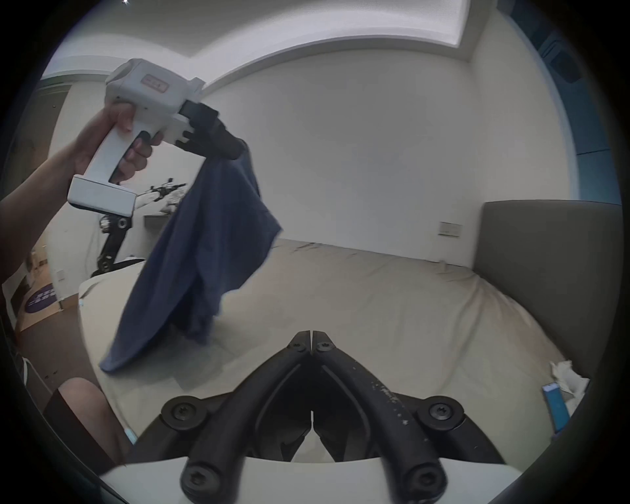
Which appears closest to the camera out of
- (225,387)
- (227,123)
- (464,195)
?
(225,387)

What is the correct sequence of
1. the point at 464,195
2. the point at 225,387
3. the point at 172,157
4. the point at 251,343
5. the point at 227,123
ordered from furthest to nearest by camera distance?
the point at 172,157, the point at 227,123, the point at 464,195, the point at 251,343, the point at 225,387

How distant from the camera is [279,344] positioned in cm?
40.5

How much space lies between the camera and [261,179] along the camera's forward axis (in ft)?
5.14

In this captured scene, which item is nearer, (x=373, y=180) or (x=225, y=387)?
(x=225, y=387)

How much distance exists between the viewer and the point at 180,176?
1.89 meters

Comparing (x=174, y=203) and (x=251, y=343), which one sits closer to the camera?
(x=251, y=343)

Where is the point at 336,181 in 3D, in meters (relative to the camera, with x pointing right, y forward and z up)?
(0.165, 1.348, 0.538)

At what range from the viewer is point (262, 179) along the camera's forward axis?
1557 mm

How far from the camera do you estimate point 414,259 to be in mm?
1231

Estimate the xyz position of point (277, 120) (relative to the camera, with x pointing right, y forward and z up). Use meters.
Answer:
(-0.344, 1.389, 1.192)

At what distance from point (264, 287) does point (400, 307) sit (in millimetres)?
508

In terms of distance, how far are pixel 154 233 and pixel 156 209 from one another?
325 mm

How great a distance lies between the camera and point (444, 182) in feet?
3.50

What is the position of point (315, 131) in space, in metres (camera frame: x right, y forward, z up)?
(0.000, 1.306, 0.981)

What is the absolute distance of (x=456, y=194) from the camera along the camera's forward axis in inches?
41.38

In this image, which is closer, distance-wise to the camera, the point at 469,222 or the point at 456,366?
the point at 456,366

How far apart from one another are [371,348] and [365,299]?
0.26 m

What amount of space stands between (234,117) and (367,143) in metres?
1.43

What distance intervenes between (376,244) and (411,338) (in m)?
0.99

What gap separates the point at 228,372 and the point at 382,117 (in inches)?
64.75

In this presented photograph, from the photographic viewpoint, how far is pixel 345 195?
134.8 centimetres

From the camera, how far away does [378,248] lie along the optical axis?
1.35 meters
